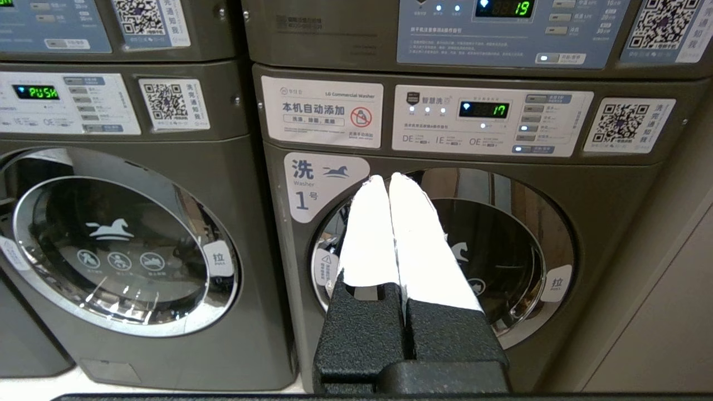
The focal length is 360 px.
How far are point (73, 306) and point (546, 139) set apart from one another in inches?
42.65

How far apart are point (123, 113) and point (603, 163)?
78.1 cm

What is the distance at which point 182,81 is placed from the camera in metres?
0.57

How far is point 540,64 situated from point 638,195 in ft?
1.05

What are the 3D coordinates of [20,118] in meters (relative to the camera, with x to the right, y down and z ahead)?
(-0.563, -0.134, 0.609)

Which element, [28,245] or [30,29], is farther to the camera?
[28,245]

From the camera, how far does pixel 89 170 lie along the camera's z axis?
677 millimetres

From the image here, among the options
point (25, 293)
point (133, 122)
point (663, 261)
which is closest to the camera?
point (133, 122)

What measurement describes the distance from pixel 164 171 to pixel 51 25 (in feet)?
0.85

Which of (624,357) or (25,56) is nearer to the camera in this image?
(25,56)

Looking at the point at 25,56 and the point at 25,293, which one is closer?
the point at 25,56

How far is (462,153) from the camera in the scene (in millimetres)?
568

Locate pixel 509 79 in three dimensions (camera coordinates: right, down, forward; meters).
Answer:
(0.210, -0.165, 0.500)

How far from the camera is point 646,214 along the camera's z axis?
705mm

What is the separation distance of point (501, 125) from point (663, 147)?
27.0 cm

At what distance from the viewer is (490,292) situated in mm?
771

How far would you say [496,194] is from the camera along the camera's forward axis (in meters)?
0.62

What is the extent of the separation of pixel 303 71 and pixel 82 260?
0.69 meters

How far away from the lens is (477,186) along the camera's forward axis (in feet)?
2.00

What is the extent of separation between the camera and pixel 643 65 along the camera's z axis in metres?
0.48

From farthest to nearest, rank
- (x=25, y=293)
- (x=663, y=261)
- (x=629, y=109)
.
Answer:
(x=25, y=293), (x=663, y=261), (x=629, y=109)

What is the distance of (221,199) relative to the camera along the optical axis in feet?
2.31

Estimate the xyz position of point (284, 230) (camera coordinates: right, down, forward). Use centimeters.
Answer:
(-14.5, 6.3, 73.2)
